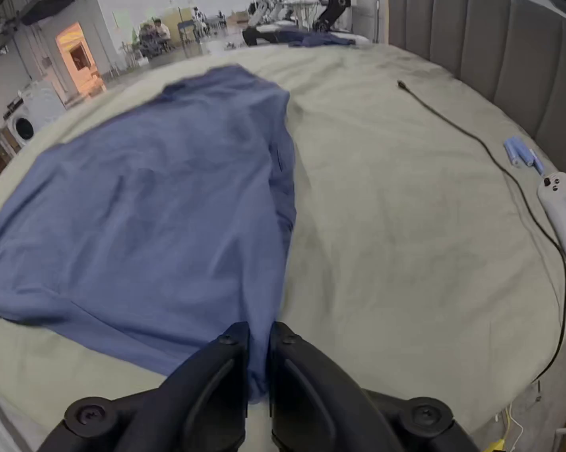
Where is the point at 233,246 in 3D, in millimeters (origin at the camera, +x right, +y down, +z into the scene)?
(-34, 14, 154)

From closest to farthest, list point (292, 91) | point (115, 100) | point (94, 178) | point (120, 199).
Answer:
1. point (120, 199)
2. point (94, 178)
3. point (292, 91)
4. point (115, 100)

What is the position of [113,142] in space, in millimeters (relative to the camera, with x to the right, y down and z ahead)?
(-265, -138, 275)

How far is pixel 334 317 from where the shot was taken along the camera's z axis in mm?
131

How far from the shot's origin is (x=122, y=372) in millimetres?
106

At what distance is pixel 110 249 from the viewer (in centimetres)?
16.2

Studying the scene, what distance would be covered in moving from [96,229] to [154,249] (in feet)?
0.284

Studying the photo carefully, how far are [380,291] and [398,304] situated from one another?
1.6 cm

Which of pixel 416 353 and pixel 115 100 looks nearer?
pixel 416 353

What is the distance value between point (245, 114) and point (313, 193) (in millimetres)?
144

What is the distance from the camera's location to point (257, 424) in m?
0.094

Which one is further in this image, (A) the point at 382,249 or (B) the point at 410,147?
(B) the point at 410,147

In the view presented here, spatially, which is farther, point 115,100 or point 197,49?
point 197,49

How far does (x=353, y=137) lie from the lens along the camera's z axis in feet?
0.803

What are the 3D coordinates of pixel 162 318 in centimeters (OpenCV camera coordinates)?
(-8.0, 6.2, 12.8)

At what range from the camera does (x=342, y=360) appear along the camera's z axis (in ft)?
0.376

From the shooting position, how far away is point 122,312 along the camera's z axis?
0.129 metres

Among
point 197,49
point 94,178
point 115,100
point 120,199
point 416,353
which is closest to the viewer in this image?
point 416,353

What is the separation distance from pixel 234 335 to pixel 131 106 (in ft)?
1.898

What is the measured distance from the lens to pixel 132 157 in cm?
23.8

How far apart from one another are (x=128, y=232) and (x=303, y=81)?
1.277 feet

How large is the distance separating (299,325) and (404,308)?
7.0cm

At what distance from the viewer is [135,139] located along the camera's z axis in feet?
0.875
